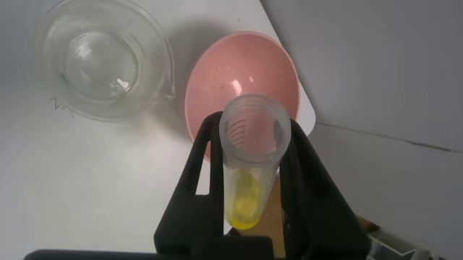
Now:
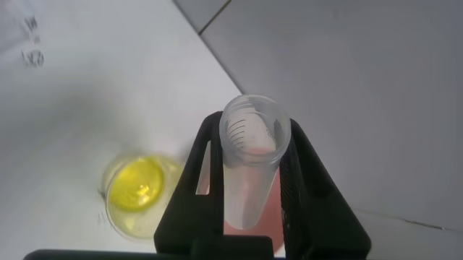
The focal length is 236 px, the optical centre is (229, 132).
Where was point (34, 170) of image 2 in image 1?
out of view
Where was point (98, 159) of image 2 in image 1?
[46, 27]
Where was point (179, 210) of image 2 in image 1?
on the gripper
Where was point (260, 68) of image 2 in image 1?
out of view
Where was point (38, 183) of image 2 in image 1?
out of view
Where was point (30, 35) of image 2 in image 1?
out of view
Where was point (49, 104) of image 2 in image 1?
out of view
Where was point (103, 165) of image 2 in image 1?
[56, 37]
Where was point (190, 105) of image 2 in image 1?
out of view
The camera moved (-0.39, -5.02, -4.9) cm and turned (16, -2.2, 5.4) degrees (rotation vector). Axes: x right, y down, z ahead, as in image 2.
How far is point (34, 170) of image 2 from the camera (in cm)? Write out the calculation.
In image 1: out of view, so can't triangulate
Estimated depth ≈ 25.0 cm
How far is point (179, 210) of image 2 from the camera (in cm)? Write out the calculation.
In image 1: it moves with the camera, so can't triangulate
Estimated depth ≈ 7.7 cm
